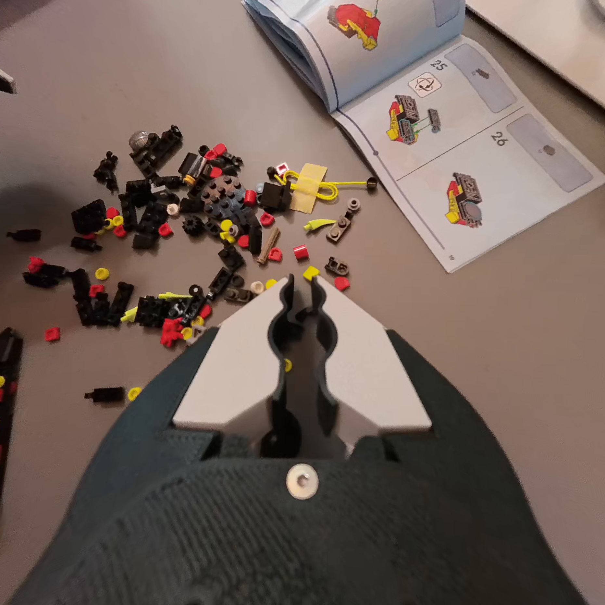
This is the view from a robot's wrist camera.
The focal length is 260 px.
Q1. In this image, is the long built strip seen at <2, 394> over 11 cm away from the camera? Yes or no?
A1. yes

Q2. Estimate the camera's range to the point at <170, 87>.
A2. Maybe 20.3 cm.

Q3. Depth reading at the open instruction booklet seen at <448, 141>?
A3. Looks like 16.2 cm.

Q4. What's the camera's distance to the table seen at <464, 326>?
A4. About 14.4 cm.

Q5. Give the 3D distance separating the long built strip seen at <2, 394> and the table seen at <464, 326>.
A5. They're about 28.3 cm apart.

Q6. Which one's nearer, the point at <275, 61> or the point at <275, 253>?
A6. The nearer one is the point at <275, 253>.

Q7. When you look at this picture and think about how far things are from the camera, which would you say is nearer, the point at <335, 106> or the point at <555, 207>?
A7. The closer one is the point at <555, 207>.

